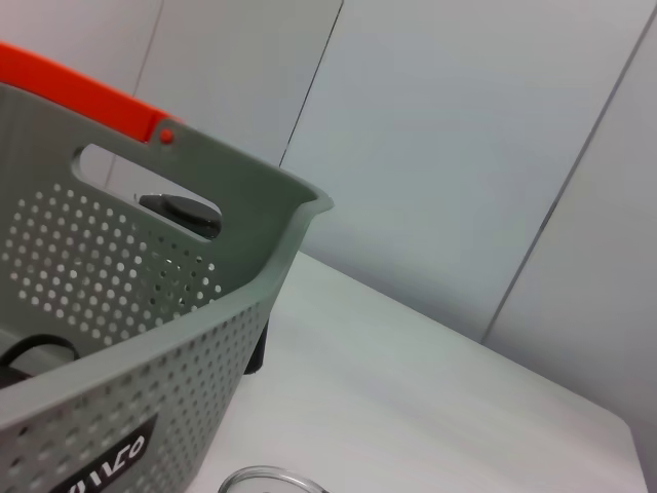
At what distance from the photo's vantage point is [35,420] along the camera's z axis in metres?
0.158

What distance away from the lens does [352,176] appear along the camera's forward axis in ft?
2.965

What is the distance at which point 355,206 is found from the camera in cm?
91.1

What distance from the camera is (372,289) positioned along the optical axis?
894mm

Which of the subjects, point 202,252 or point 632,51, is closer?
point 202,252

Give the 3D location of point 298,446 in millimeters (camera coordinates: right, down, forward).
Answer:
(-18, 142, 458)

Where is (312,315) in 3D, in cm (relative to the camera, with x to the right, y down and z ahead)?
(-1.1, 7.3, 70.9)

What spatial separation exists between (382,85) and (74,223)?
1.823ft

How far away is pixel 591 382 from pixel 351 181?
1.410 feet

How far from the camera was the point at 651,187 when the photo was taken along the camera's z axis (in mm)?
798

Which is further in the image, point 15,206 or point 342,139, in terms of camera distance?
point 342,139

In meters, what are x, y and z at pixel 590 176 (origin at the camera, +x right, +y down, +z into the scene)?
(0.347, -0.098, 0.817)

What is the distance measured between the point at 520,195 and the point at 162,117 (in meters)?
0.580

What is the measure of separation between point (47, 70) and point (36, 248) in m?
0.116

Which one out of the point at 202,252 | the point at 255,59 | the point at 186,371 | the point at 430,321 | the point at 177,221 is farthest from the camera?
the point at 430,321

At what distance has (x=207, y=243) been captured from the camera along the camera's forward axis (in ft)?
1.287

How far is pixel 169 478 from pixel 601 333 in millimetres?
700

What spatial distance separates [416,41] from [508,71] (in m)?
0.128

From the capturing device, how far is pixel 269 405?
1.626 ft

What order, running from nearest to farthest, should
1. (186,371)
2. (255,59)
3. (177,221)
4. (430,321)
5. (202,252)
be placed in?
1. (186,371)
2. (202,252)
3. (177,221)
4. (255,59)
5. (430,321)

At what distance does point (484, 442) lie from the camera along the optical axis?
584mm

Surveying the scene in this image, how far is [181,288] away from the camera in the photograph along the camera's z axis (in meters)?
0.400
